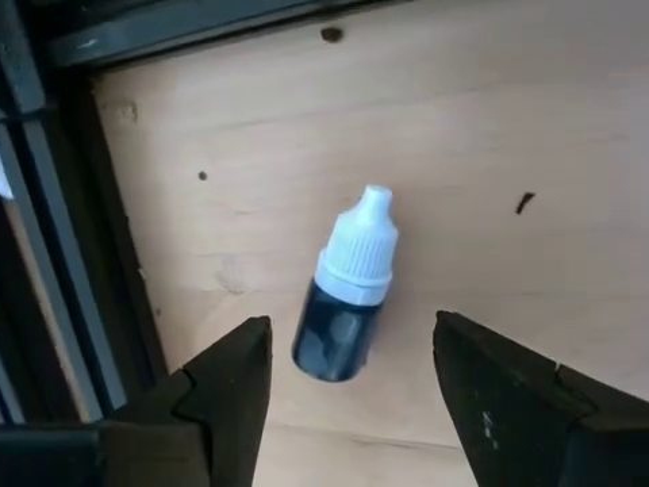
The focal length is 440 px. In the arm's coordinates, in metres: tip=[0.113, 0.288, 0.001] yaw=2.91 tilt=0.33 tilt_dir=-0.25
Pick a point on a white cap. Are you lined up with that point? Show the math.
White cap: pixel (354, 263)
Spot straight below the gripper: (349, 324)
Offset right in the image ≈ 0.002 m
Offset up in the image ≈ 0.019 m
Image right, in the arm's axes = (cos(yaw), sin(yaw)) = (cos(2.91), sin(2.91)) = (-0.973, 0.230)
Image up, in the arm's axes = (-sin(yaw), cos(yaw)) = (-0.230, -0.973)
Move = offset right * image right + offset up * image up = 0.002 * (-0.973, 0.230) + 0.019 * (-0.230, -0.973) = (-0.006, -0.018) m
Goal = tip + move = (0.113, 0.288) + (-0.006, -0.018) = (0.107, 0.270) m
Length of the move = sqrt((-0.006)^2 + (-0.018)^2) = 0.019 m
Lined up (within 0.02 m)? 0.019 < 0.02, so yes
